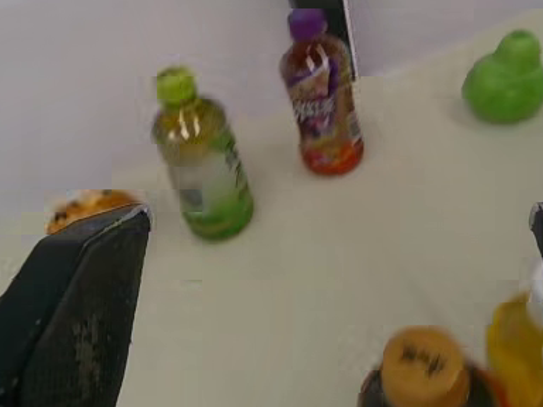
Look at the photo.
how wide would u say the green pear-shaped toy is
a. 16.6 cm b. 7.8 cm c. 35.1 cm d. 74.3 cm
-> b.
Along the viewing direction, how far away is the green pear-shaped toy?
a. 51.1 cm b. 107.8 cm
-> a.
